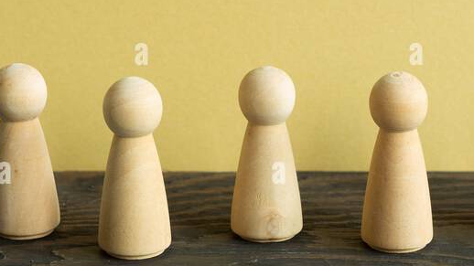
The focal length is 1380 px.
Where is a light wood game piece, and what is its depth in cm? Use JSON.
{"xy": [134, 175], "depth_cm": 41.6}
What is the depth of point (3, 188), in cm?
43.1
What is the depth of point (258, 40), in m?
0.483
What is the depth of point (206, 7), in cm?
48.1
